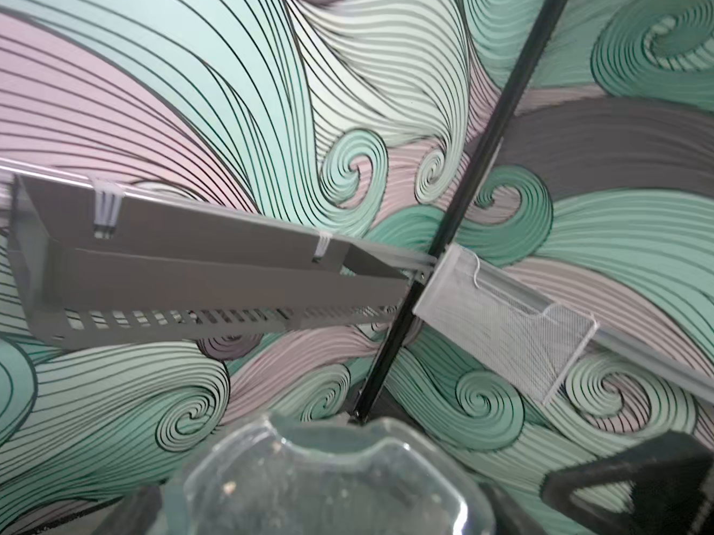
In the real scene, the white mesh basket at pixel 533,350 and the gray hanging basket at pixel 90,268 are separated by 65.3 centimetres, point to point.
